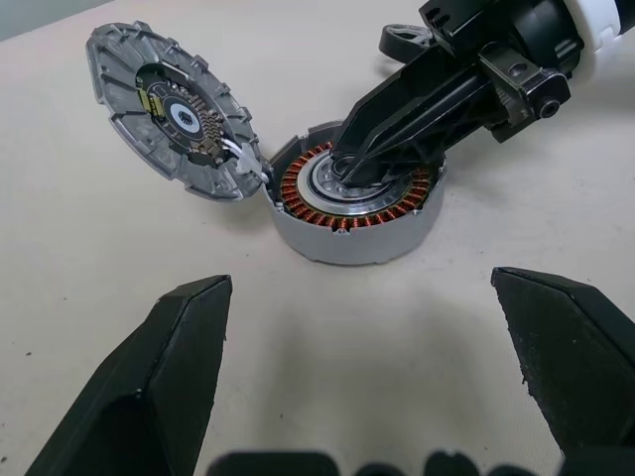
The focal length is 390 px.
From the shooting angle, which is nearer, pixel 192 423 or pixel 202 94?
pixel 192 423

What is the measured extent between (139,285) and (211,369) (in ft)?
0.362

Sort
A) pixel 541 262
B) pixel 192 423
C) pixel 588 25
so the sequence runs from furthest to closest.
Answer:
1. pixel 541 262
2. pixel 588 25
3. pixel 192 423

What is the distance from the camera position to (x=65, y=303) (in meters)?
0.177

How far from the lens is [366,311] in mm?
162

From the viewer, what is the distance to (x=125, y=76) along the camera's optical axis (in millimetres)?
129

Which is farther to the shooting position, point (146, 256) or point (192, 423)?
point (146, 256)

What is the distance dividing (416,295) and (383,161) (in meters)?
0.058

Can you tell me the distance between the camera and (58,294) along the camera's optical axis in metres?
0.181

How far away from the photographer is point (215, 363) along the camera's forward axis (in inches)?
3.57

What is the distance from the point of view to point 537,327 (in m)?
0.084

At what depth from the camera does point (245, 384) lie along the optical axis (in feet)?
0.476

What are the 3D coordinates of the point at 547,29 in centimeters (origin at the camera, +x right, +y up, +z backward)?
(7.9, 7.4, -13.4)

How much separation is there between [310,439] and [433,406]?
4.4cm

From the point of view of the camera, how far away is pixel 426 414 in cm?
13.3

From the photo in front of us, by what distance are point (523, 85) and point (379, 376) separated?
111 millimetres

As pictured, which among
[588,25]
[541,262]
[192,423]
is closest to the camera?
[192,423]

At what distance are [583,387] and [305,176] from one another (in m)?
0.137

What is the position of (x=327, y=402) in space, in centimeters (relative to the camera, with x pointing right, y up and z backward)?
(0.3, -5.7, -13.9)

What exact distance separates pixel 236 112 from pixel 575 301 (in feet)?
0.509

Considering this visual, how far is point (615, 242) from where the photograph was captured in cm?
16.9

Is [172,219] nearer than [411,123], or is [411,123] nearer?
[411,123]

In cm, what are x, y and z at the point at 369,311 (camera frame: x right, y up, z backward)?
(2.1, -2.9, -16.2)
